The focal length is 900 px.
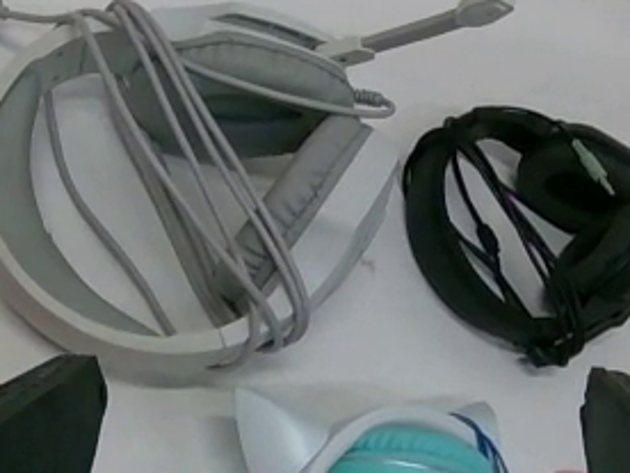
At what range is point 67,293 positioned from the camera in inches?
15.25

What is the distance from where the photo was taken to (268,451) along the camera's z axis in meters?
0.386

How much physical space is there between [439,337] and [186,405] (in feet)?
0.554

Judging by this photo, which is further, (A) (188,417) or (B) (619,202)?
(B) (619,202)

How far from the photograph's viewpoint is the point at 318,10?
60.9 cm

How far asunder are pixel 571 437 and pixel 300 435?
0.232 metres

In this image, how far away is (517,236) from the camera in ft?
1.987

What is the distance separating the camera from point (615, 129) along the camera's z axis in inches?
28.47

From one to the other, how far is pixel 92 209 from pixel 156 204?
0.033m

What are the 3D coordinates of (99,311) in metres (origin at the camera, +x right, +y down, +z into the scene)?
(-0.092, 0.033, 0.390)

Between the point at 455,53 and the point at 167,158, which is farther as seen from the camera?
the point at 455,53

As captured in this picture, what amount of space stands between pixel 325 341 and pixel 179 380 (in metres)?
0.090

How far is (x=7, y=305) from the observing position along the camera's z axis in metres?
0.413

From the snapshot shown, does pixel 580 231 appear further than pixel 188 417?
Yes

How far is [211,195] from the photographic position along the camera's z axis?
444 mm

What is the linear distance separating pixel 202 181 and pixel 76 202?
81 mm

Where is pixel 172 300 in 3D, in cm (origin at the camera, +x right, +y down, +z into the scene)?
(-7.1, 3.2, 45.5)

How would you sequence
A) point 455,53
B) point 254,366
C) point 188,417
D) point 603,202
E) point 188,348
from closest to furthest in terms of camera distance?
point 188,348
point 188,417
point 254,366
point 603,202
point 455,53

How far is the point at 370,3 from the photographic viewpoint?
0.639m

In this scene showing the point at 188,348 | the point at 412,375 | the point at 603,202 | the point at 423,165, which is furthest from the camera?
the point at 603,202

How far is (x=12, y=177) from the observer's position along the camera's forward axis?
1.332 feet

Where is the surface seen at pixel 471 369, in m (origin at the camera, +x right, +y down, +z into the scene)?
(0.094, 0.080, 0.532)

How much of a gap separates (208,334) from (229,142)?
8.8 centimetres
